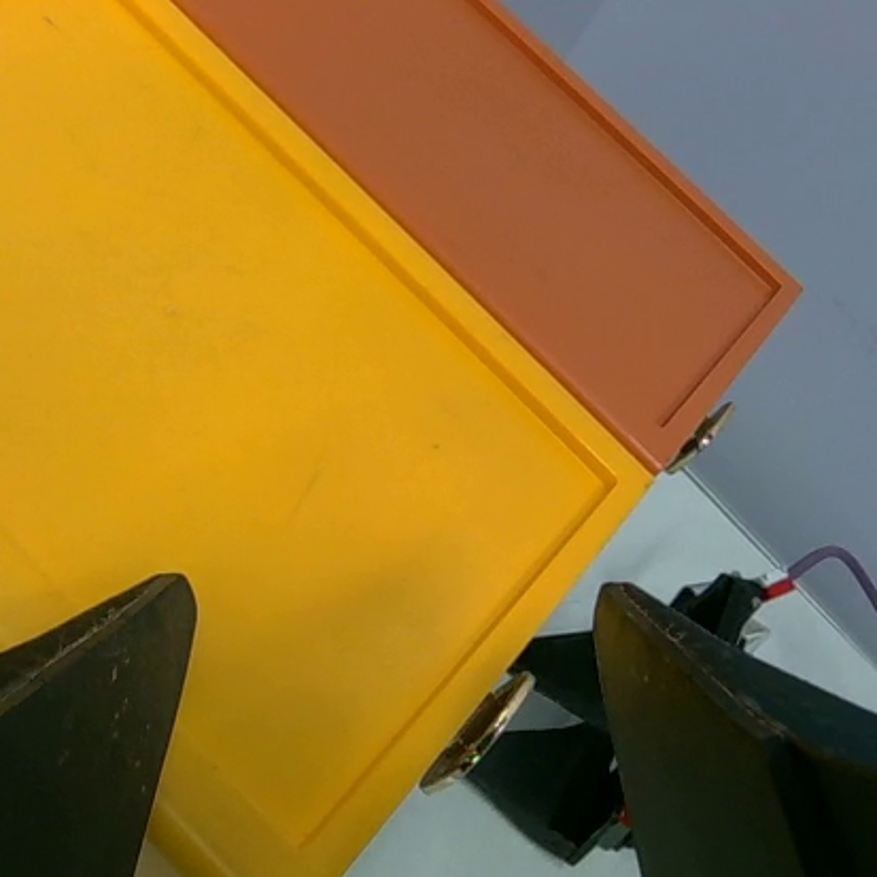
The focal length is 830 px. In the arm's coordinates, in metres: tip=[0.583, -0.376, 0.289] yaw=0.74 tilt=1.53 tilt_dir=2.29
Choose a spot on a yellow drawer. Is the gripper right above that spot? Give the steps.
Yellow drawer: pixel (94, 338)
Going straight down, the gripper lands at: (331, 656)
Gap right in the image ≈ -0.062 m
Gap up in the image ≈ 0.062 m
Image right, in the arm's axes = (cos(yaw), sin(yaw)) = (cos(0.74), sin(0.74)) = (0.738, 0.674)
Image up, in the arm's axes = (-sin(yaw), cos(yaw)) = (-0.674, 0.738)
Move = gap right × image right + gap up × image up = -0.062 × (0.738, 0.674) + 0.062 × (-0.674, 0.738) = (-0.088, 0.004) m
Target = tip + move = (0.583, -0.376) + (-0.088, 0.004) = (0.495, -0.372) m
Length of the move = √((-0.088)² + 0.004²) = 0.088 m
Lined up (within 0.02 m)? 0.088 ≥ 0.02, so no
